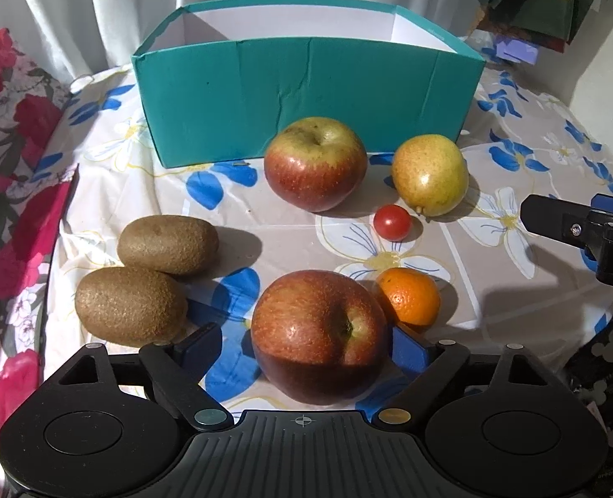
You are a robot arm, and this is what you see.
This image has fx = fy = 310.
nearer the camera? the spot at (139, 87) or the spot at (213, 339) the spot at (213, 339)
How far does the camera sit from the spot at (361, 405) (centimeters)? 15.7 centimeters
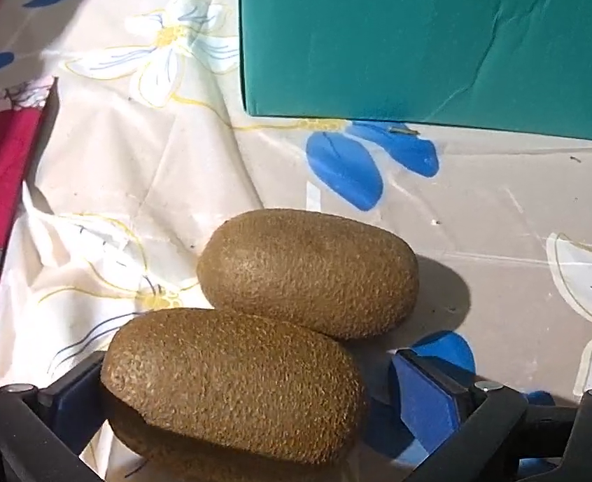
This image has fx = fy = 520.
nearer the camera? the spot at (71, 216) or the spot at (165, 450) the spot at (165, 450)
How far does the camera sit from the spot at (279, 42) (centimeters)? 20.7 centimeters
